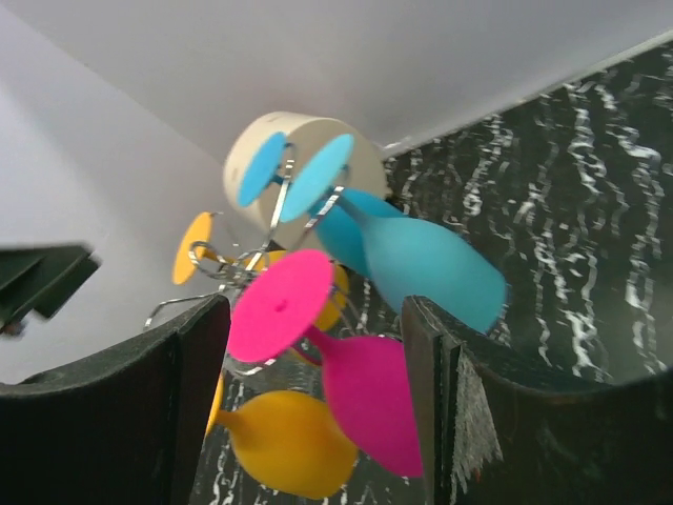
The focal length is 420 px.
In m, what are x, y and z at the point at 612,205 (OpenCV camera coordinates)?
(0.323, -0.060, 0.481)

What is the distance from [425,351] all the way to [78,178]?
2.844 ft

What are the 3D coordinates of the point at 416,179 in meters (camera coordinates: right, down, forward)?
(0.145, -0.140, 0.753)

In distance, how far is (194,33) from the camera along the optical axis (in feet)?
2.399

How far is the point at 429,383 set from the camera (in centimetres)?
11.0

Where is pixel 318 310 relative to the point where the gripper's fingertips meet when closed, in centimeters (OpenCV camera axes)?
(-0.1, 1.0, 5.4)

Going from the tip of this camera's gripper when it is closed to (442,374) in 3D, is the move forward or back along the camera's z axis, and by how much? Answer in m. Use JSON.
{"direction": "back", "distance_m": 0.050}

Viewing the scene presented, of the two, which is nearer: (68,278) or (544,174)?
(68,278)

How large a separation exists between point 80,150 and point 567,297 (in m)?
0.865

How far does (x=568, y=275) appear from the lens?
0.477 m

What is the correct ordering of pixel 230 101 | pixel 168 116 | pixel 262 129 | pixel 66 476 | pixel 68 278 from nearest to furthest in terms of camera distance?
pixel 66 476, pixel 68 278, pixel 262 129, pixel 230 101, pixel 168 116

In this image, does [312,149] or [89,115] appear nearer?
[312,149]

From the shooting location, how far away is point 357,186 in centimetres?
70.3

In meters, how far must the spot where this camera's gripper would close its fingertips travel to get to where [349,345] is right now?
0.135

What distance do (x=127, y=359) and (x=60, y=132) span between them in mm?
882

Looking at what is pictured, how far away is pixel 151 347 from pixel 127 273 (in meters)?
0.820

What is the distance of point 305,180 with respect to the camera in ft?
0.950

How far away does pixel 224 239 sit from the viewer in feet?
3.248

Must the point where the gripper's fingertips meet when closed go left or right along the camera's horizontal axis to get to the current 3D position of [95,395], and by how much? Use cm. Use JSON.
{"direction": "left", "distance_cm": 2.9}

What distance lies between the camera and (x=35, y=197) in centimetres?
72.9

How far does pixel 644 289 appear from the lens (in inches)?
16.37

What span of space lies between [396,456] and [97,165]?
2.647 ft

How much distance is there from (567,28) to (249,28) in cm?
49.7

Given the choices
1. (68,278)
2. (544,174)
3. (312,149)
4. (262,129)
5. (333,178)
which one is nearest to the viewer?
(333,178)

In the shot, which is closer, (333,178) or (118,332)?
(333,178)

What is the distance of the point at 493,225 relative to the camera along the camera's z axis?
1.920 feet

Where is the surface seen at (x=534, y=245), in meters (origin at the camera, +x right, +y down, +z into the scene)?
(0.251, -0.014, 0.524)
